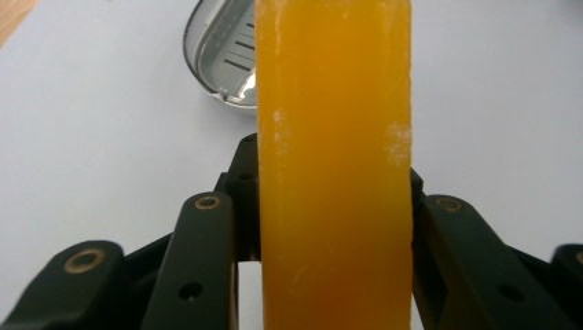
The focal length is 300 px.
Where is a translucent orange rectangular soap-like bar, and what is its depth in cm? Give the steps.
Pixel: (334, 43)
Endpoints: (259, 165), (409, 164)
Apparent size = √((409 − 259)² + (165 − 164)²) = 150 px
Physical size ≈ 3.7 cm
Depth = focal length × physical size / apparent size = 300 × 3.7 / 150 = 7.4 cm
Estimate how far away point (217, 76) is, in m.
0.212
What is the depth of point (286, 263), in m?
0.072
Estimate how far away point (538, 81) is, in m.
0.238
